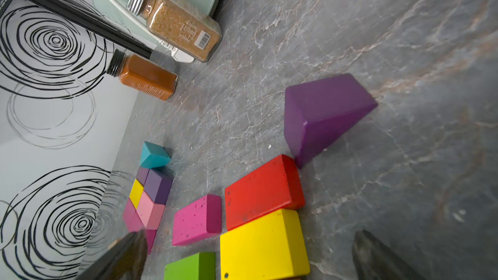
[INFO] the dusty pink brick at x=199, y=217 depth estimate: 18.3 centimetres
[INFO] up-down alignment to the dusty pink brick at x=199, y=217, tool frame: 6.4 centimetres down
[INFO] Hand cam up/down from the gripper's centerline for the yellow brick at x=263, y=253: down
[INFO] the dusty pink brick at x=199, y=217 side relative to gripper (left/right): left
